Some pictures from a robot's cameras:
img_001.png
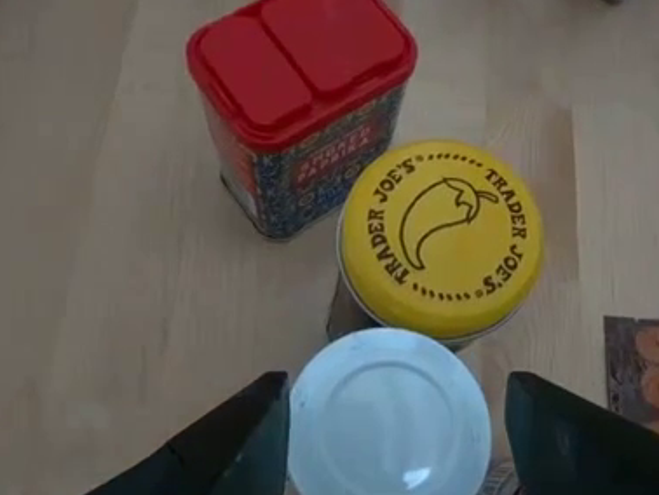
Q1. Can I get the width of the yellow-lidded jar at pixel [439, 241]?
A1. about 2 inches

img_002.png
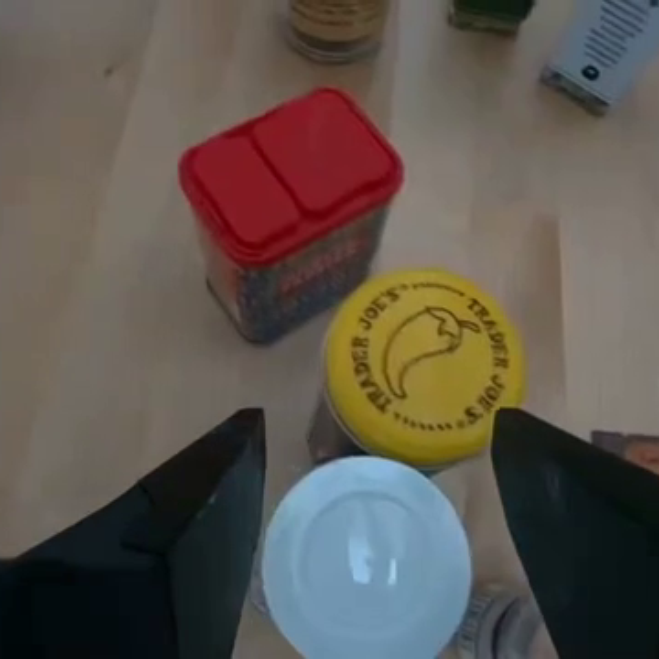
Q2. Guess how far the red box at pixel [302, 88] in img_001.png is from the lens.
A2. about 7 inches

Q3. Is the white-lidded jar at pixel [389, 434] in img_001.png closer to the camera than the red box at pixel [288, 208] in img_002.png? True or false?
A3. true

